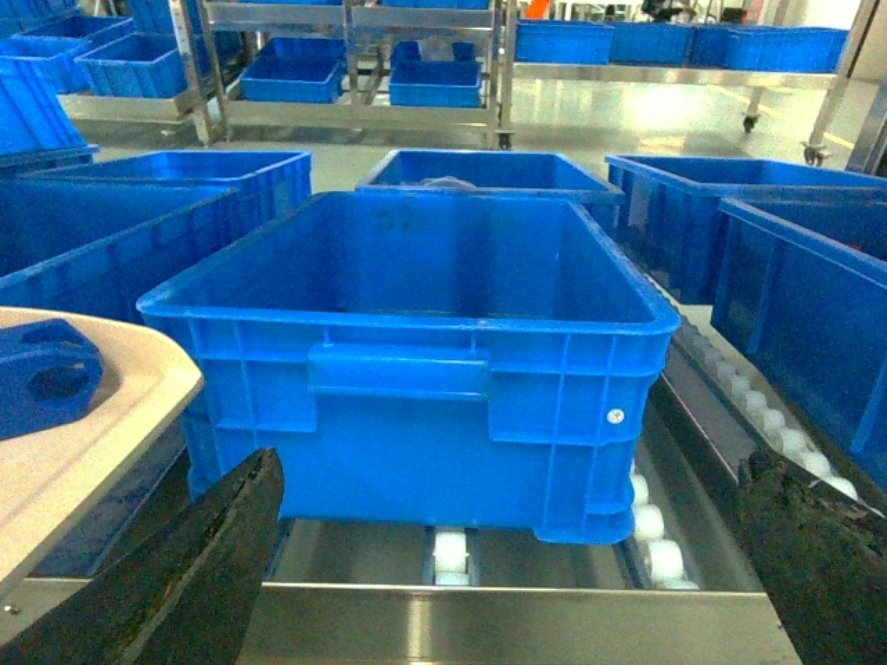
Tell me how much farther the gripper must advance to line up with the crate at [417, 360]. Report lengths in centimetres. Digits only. 18.3
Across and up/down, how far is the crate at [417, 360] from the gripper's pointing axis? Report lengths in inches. left: 1.3, then down: 3.6
